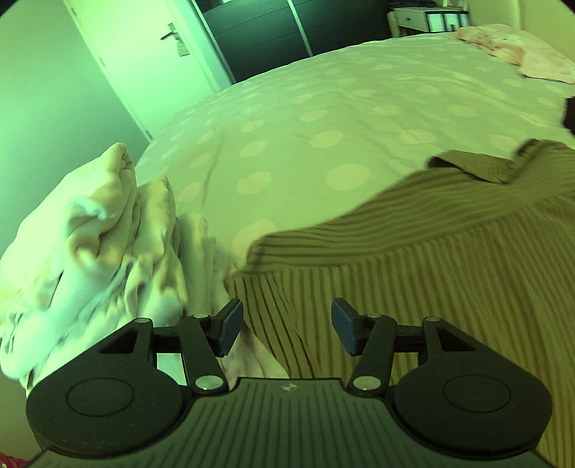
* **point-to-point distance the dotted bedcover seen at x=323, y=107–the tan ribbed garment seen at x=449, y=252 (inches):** 21
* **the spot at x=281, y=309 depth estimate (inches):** 11
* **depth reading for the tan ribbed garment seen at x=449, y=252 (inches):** 10
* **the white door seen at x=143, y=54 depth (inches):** 63
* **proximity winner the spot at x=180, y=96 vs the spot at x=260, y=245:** spot at x=260, y=245
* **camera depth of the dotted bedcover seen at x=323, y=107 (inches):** 25
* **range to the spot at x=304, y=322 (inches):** 10
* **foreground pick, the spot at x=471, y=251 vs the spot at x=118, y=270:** spot at x=118, y=270
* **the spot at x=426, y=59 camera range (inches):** 28
